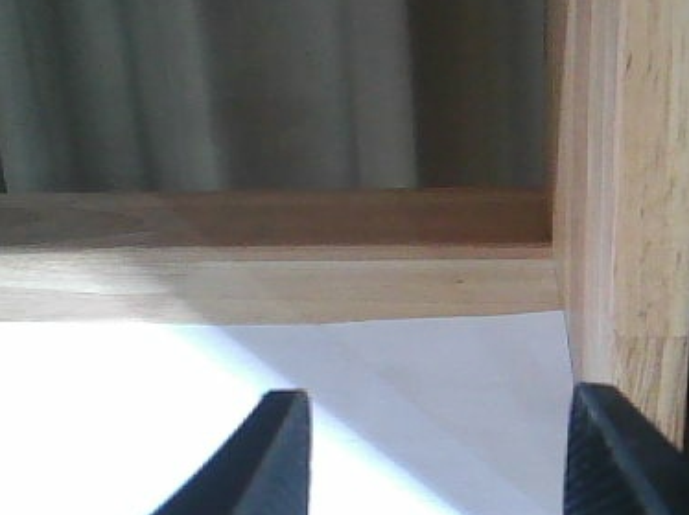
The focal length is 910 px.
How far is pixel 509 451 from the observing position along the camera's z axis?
0.299 m

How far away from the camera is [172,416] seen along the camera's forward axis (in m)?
0.327

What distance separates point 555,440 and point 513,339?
0.204 ft

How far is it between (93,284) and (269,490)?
34.1cm

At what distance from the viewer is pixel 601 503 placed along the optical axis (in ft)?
0.329

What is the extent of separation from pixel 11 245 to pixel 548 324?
0.883ft

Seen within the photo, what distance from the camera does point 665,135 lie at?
16.2cm

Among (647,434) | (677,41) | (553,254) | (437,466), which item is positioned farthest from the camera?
(553,254)

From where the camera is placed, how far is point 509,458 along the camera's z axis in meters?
0.295

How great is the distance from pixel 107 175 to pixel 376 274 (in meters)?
0.246

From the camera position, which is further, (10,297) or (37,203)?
(37,203)

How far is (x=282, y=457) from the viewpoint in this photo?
0.324 ft

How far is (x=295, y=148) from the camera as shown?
1.926ft

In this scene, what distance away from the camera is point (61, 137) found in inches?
22.90

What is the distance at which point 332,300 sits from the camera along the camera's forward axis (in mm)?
388

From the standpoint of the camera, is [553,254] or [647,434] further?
[553,254]

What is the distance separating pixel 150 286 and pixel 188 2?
0.683ft

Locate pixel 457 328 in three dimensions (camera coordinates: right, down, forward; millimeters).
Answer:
(46, 29, 366)

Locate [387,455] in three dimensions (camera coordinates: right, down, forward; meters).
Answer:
(0.014, 0.064, 0.296)

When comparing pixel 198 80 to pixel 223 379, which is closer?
pixel 223 379

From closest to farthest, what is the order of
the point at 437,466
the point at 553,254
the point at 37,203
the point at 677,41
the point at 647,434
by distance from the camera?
the point at 647,434, the point at 677,41, the point at 437,466, the point at 553,254, the point at 37,203

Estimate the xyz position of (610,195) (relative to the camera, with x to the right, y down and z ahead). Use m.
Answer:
(0.052, -0.012, 0.174)

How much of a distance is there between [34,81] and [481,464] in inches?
15.61
